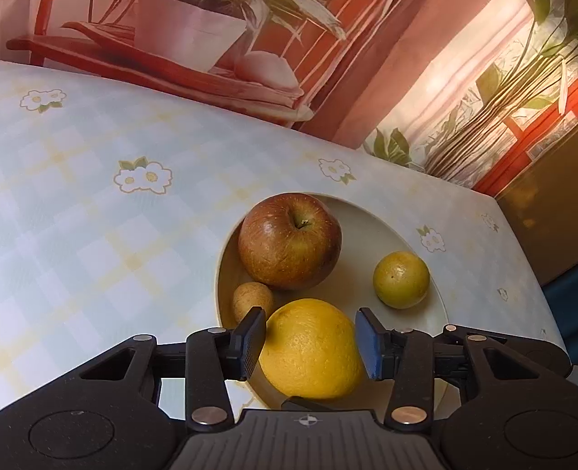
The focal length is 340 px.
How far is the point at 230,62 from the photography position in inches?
15.08

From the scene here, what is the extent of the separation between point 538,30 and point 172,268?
0.586 metres

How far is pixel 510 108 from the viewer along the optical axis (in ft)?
1.570

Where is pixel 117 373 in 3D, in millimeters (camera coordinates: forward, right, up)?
(80, -48, -38)

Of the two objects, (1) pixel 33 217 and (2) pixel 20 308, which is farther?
(1) pixel 33 217

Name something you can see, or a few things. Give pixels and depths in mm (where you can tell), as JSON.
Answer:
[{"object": "table", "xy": [66, 210], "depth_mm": 194}, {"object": "large yellow orange", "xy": [311, 350], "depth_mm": 147}, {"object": "small brown fruit", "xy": [253, 301]}]

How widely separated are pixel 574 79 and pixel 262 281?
26.14 inches

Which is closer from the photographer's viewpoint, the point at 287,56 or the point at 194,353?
the point at 194,353

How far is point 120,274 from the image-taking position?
19.2 centimetres

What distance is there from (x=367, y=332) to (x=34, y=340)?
0.176 metres

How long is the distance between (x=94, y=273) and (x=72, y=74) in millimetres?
236

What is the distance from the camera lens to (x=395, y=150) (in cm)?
56.7

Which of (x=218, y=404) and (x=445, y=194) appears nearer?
(x=218, y=404)

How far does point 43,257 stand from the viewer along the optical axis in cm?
17.1

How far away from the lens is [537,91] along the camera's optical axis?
0.443m

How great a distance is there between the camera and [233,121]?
0.330m

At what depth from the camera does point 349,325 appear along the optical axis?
0.160 m

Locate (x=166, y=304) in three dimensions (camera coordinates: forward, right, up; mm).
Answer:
(197, -76, -42)
